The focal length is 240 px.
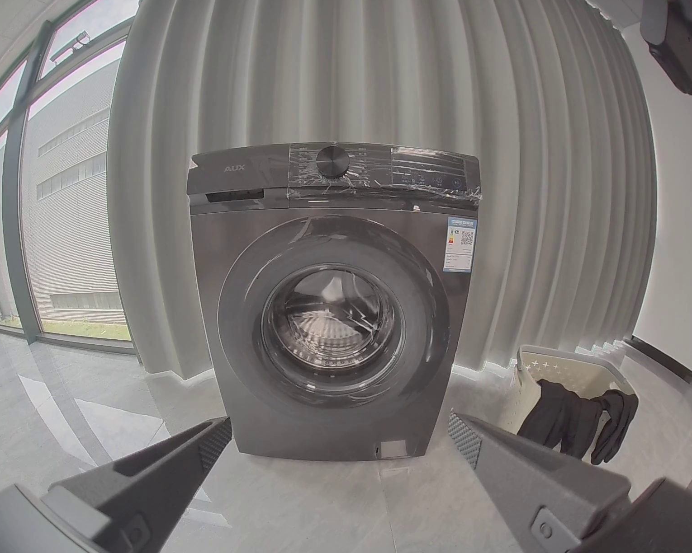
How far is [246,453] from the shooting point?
571 mm

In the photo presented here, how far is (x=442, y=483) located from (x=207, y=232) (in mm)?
895

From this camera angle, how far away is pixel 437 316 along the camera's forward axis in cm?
43.9

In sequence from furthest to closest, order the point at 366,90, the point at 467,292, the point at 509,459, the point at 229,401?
the point at 366,90
the point at 229,401
the point at 467,292
the point at 509,459

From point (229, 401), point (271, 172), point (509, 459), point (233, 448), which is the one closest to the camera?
point (509, 459)

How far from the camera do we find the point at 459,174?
0.417 meters

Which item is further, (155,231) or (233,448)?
(155,231)

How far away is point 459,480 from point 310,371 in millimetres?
569

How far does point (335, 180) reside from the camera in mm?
408

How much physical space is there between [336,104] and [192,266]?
0.874 meters

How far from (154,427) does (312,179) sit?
39.59 inches

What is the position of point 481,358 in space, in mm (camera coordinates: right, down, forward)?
(674, 393, 1025)

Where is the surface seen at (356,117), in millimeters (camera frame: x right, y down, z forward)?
(42, -598, 795)

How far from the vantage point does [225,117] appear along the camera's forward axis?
72.9 cm

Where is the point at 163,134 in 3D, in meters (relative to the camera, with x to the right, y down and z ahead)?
(-0.692, -0.573, 0.687)

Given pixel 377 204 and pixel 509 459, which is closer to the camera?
pixel 509 459

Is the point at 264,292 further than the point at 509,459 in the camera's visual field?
Yes

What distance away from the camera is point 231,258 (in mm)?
440

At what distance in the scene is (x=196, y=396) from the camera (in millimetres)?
817

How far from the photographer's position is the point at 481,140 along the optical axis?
2.773ft

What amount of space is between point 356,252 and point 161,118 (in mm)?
962

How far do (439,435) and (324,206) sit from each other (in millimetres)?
827

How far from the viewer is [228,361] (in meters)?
0.455
